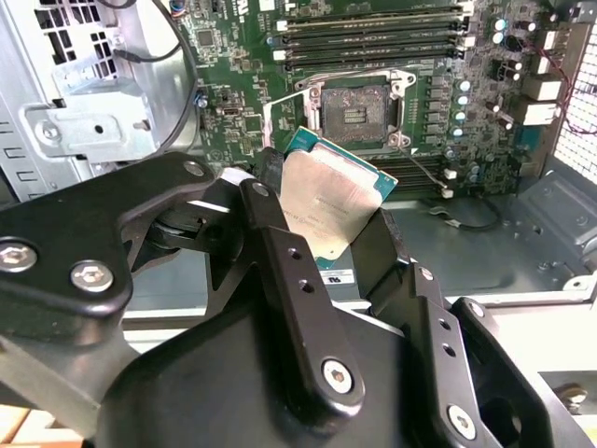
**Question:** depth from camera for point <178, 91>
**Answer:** 336 millimeters

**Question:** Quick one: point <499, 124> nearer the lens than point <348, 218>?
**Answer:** Nope

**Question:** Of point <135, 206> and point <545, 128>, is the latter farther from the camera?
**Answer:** Yep

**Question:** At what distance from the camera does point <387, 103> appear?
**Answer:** 322 millimeters

